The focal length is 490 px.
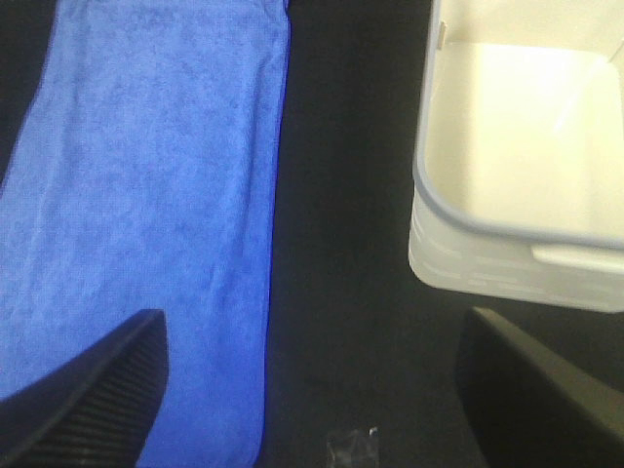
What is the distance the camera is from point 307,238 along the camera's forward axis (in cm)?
52.3

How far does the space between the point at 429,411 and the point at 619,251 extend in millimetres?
243

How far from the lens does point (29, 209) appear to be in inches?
21.65

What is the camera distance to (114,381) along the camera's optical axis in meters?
0.091

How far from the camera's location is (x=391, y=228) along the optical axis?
521 mm

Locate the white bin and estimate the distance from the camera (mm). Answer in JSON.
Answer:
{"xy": [517, 146], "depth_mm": 544}

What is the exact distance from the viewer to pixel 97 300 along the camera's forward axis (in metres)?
0.510

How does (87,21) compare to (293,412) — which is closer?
(293,412)

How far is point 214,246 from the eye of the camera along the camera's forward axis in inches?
20.65

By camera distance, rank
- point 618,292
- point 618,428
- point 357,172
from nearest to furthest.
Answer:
1. point 618,428
2. point 618,292
3. point 357,172

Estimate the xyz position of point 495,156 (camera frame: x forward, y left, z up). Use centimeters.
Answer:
(54.1, -20.3, 6.7)

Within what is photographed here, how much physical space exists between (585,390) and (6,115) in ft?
2.257

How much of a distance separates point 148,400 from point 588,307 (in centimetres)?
46.2

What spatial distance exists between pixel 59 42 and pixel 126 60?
95 mm

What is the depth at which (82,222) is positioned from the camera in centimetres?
54.3

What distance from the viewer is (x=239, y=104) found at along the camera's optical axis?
588mm

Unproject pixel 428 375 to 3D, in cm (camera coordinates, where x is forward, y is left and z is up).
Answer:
(46.5, -11.0, -15.0)

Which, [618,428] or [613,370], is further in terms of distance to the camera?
[613,370]
